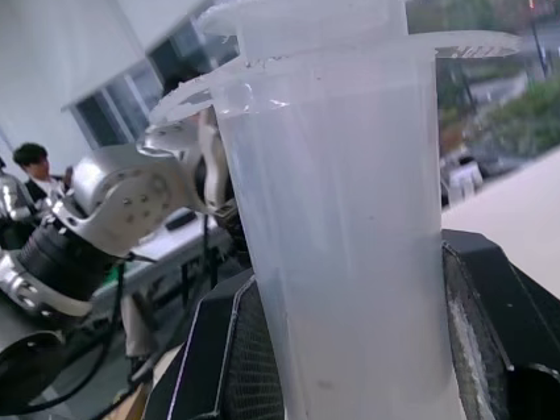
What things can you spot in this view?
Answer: A translucent flanged plastic tube, black gripper jaws, a silver robot arm, cables, a person, a pale surface and some greenery.
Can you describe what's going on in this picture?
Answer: A black gripper is holding a translucent white plastic tube with wide flanges near its top, close to the camera. A silver robot arm with black cables stands on the left, and a dark-haired person is visible in the background. Greenery shows through what looks like a window on the right.
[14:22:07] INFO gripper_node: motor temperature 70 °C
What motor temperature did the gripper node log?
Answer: 70 °C
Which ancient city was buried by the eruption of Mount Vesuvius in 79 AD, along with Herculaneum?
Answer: Pompeii was buried along with Herculaneum in that eruption.
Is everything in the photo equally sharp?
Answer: No, the background looks soft and blurry, while the things nearer the camera are clearer.
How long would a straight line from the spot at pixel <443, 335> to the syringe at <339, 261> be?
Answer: 2.4 centimeters
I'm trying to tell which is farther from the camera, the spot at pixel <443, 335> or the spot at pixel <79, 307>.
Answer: The spot at pixel <79, 307>
